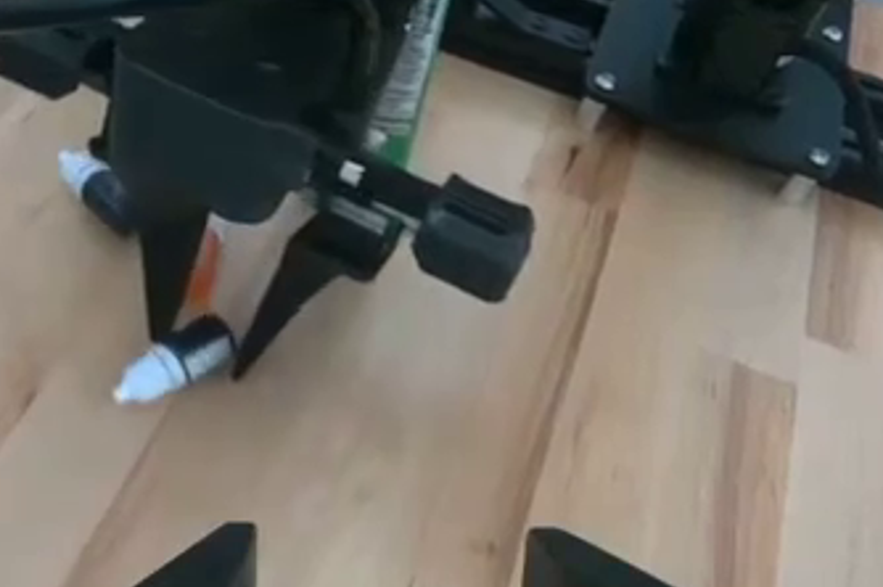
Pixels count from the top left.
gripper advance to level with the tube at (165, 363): 20.7 cm
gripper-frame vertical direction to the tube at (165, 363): Down
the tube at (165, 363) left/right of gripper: Left
